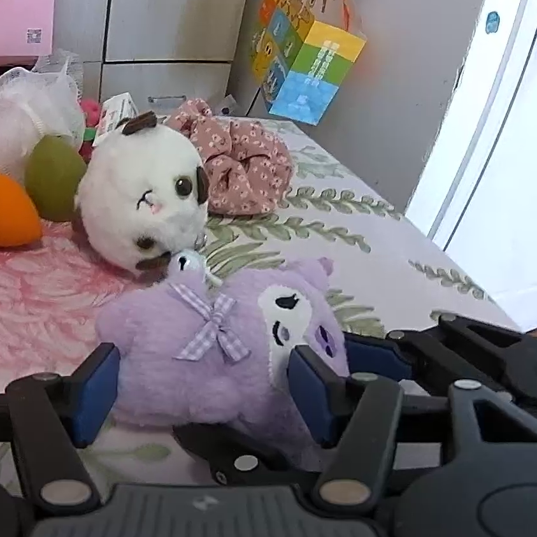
**Question:** Looking at the white round cat plush at (141, 194), how wide is it?
**Answer:** 2.7 inches

**Question:** Which is the more faraway one, the purple plush toy or the white round cat plush at (141, 194)?
**Answer:** the white round cat plush

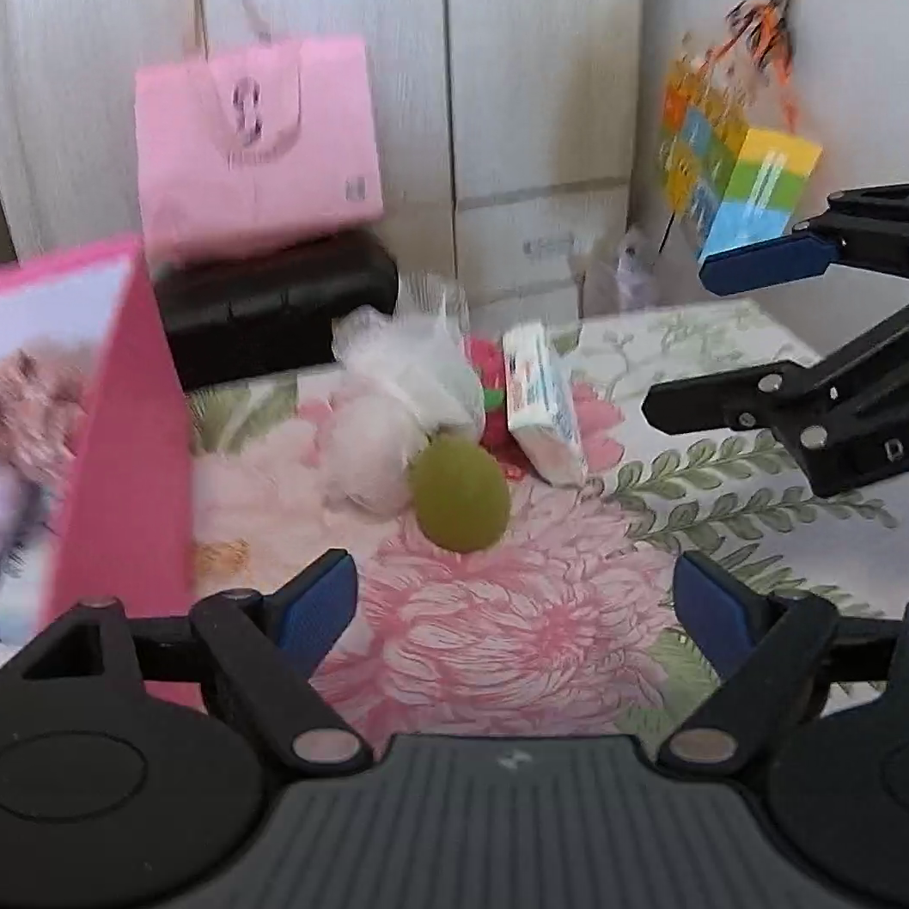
**Question:** Looking at the green ball, how wide is it?
**Answer:** 1.5 inches

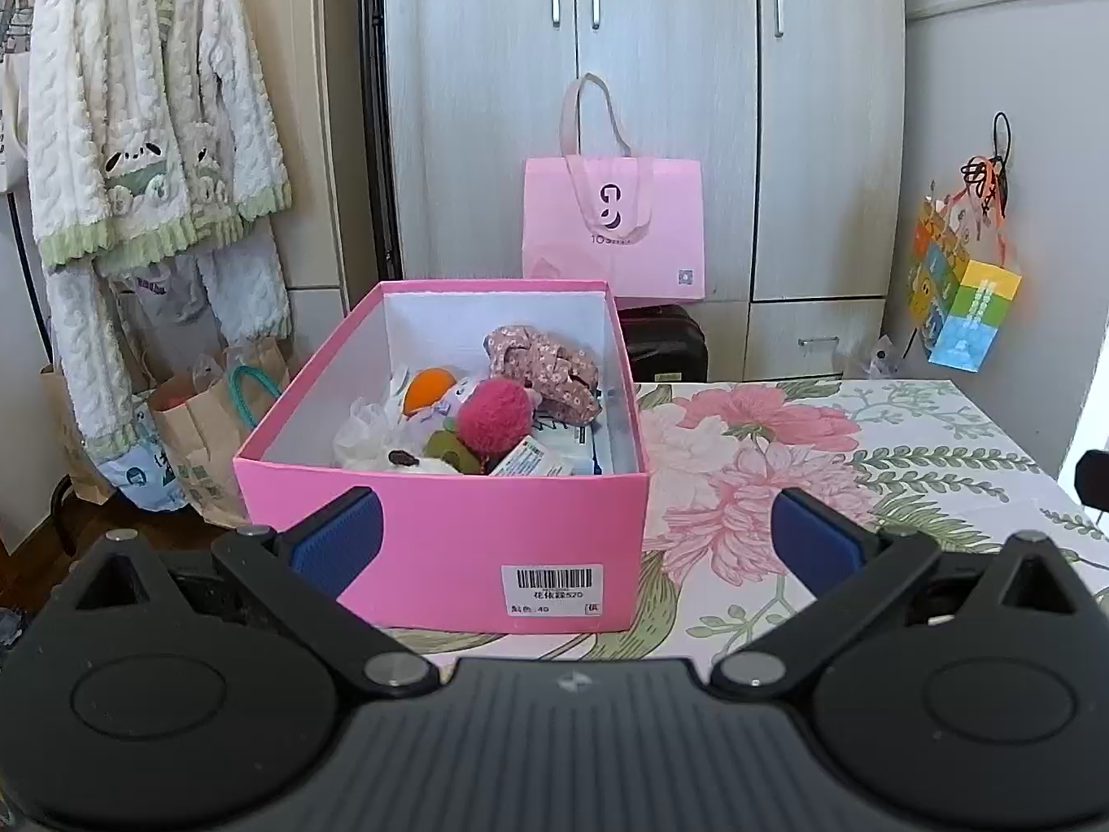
**Question:** Looking at the red-pink pompom, how wide is it?
**Answer:** 2.3 inches

